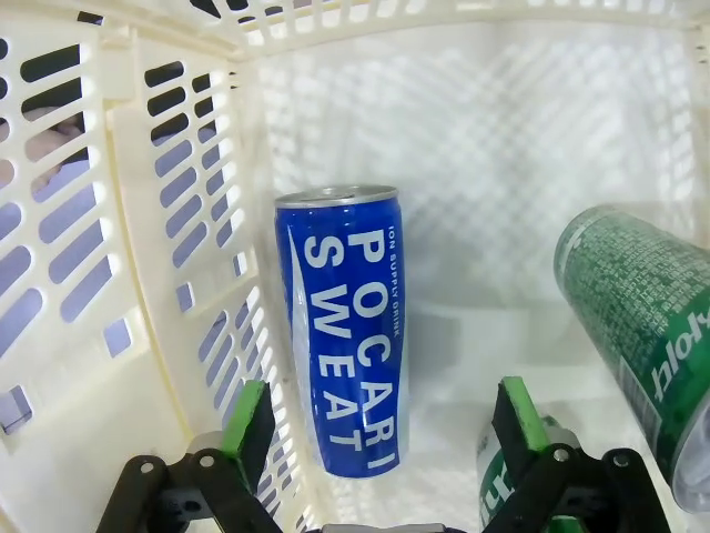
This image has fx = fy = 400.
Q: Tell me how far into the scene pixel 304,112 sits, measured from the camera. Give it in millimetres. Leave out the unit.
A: 177
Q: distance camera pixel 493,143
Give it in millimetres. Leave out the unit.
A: 164
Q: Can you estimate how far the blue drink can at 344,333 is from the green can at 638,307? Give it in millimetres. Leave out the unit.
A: 99
